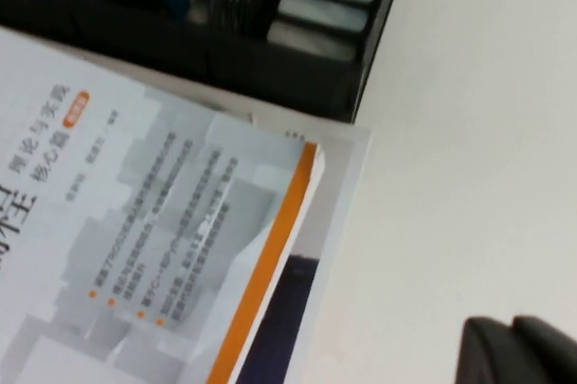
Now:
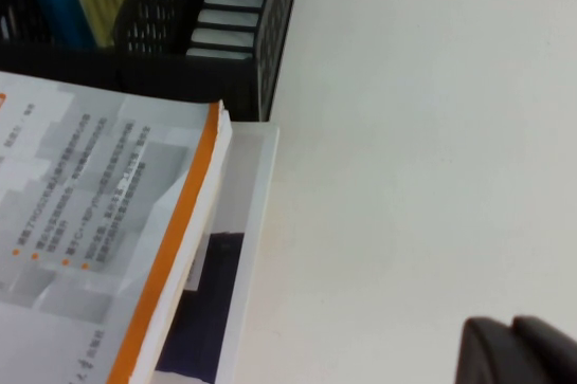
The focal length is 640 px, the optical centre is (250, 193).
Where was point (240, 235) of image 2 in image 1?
[315, 261]
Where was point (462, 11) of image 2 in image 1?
out of view
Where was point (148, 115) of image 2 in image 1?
[237, 144]
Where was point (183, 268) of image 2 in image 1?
[257, 326]
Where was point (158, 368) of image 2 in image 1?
out of view
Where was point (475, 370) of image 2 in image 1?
on the gripper
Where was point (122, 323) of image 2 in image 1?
out of view
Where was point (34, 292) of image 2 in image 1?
[108, 344]
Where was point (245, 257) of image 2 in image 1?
[318, 283]
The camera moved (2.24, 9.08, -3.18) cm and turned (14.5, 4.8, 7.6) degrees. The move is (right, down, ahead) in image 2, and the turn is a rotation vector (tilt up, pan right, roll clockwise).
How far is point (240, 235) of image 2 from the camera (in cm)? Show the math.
In image 1: (315, 261)
Lens distortion: small
Without the rotation = (315, 261) rotated by (-14.5, -4.8, -7.6) degrees = (283, 425)
Disparity in y = 425 − 235 = 190 px
Pixels from centre = 425 − 193 = 232 px
Depth = (focal length × move down − pixels from centre × move ahead) / disparity = (640 × 9.08 − 232 × (-3.18)) / 190 = (5811.2 − (-737.76)) / 190 = 6548.96 / 190 = 34.5 cm
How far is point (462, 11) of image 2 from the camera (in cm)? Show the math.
In image 1: out of view, so can't triangulate
Depth by eye ≈ 52.2 cm
